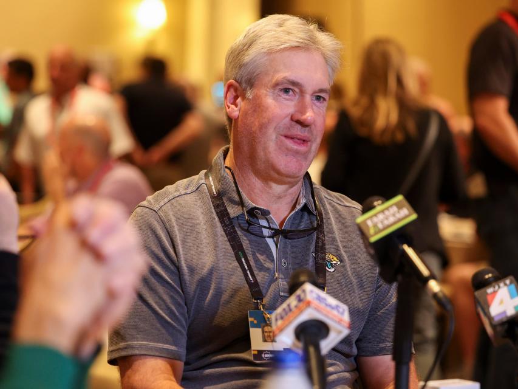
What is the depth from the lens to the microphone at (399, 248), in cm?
189.0
